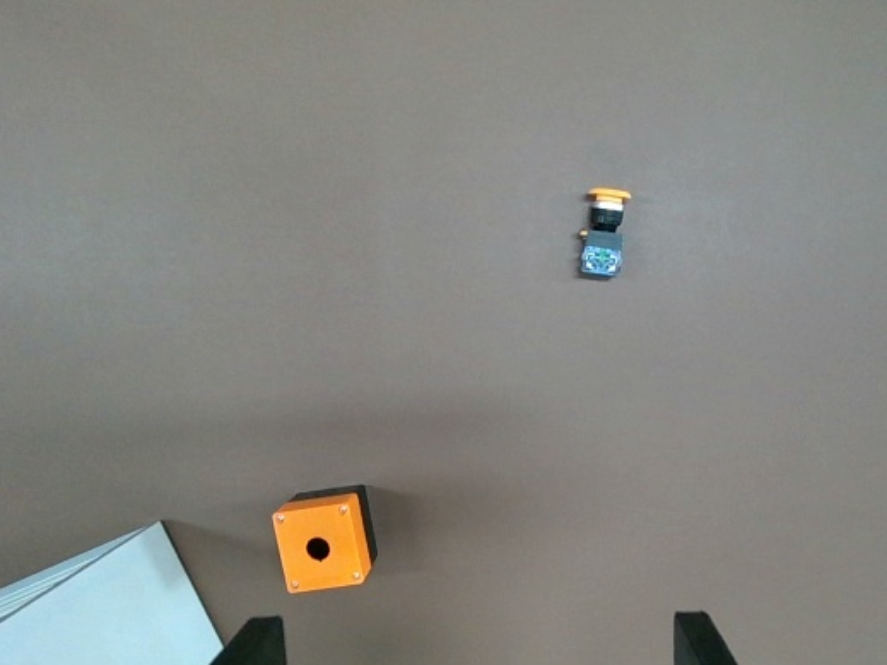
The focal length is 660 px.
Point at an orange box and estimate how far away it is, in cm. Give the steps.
Position in the image: (323, 529)
Endpoints: (316, 492), (334, 588)
Apparent size = sqrt((334 - 316)^2 + (588 - 492)^2) = 98 px
Real size: about 8.9 cm
Distance from the camera = focal length * real size / apparent size = 660 * 8.9 / 98 = 59.9 cm
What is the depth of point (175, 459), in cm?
65.1
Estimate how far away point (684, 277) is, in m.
0.624
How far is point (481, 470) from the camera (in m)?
0.651
